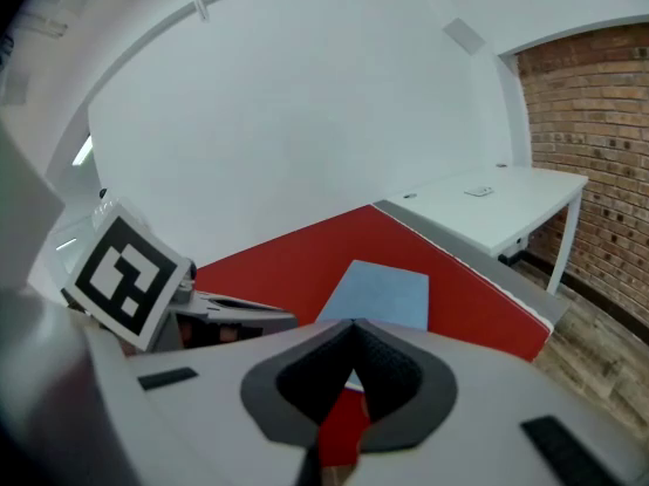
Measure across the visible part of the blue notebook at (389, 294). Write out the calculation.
Real size ≈ 15.7 cm
Opposite edges: (334, 290), (428, 298)
Size in the image = √((428 − 334)² + (298 − 290)²) = 94 px
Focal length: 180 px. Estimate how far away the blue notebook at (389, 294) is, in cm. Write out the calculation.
Depth = focal length × real size / size in the image = 180 × 15.7 / 94 = 30.1 cm
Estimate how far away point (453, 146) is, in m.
0.847
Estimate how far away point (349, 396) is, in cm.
17.5
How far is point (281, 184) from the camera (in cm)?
76.1
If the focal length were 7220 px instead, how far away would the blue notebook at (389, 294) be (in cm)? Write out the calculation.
Depth = focal length × real size / size in the image = 7220 × 15.7 / 94 = 1205.9 cm
